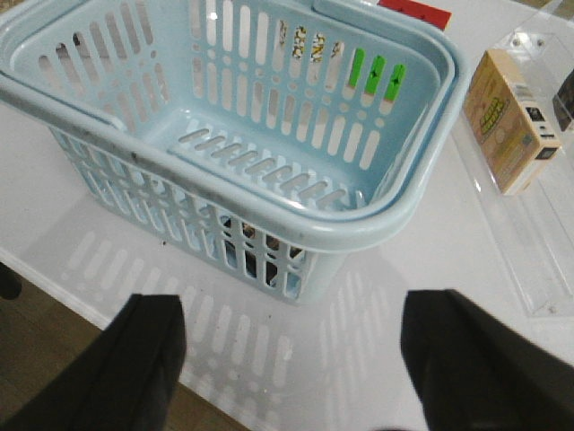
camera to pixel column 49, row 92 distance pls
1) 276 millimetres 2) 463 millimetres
1
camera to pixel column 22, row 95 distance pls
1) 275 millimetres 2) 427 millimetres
1
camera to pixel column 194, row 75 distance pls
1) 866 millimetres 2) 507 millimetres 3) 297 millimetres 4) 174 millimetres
2
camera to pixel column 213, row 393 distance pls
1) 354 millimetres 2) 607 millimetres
1
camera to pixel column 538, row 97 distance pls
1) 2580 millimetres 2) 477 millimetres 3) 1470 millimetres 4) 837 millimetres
2
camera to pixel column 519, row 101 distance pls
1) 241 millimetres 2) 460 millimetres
2
